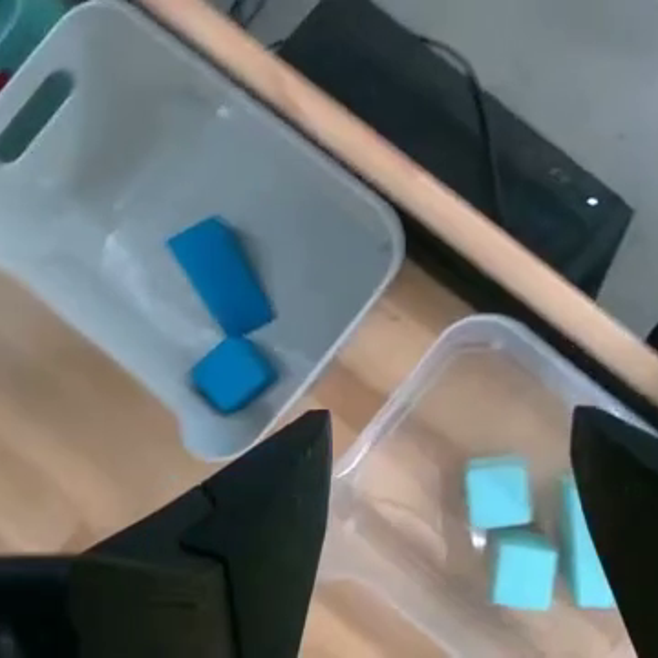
Q: Suppose I rotate this shot 90° counterclockwise to make it portrait. Will the blue block @ (205, 247) sit higher or lower in the frame than the blue cube @ (523, 549)?
A: Lower
Q: Sliding a ruler held flat across the picture from its bottom edge upward, which of the light teal block @ (494, 476) or the blue block @ (205, 247) does the ruler reach first?
A: The light teal block
Q: When swapping the blue block @ (205, 247) and the blue cube @ (523, 549), which object travels toward the left of the frame: the blue cube @ (523, 549) or the blue block @ (205, 247)?
A: The blue cube
Q: If the camera turned away from the light teal block @ (494, 476) by mistake, from which edge of the view would the light teal block @ (494, 476) leave, left or right?
A: Right
